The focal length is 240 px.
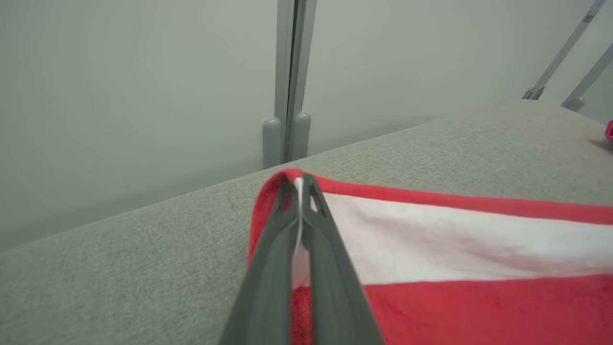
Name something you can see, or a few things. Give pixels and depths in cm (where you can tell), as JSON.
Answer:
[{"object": "red garment", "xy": [455, 306]}, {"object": "grey vertical post", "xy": [287, 81], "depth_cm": 42.1}]

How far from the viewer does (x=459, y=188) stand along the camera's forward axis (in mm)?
199

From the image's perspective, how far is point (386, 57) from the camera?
0.481 m

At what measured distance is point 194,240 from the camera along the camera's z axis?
146mm

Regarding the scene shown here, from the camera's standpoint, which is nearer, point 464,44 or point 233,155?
point 233,155

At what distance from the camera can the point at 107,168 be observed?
36.9 centimetres

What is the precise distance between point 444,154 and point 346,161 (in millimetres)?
107

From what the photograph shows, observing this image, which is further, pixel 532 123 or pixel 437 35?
pixel 437 35

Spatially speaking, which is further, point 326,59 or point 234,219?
point 326,59

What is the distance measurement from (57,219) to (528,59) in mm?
1230

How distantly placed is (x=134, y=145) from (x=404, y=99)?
58.0cm

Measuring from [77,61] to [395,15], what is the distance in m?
0.494

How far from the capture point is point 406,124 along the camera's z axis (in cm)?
64.9

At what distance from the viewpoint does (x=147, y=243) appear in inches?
5.60

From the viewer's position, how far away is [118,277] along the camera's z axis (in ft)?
0.407

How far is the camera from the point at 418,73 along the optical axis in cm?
54.5

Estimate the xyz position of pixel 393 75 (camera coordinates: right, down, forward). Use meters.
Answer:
(0.194, -0.199, 0.520)

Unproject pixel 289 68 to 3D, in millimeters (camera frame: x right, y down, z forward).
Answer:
(-30, -166, 403)
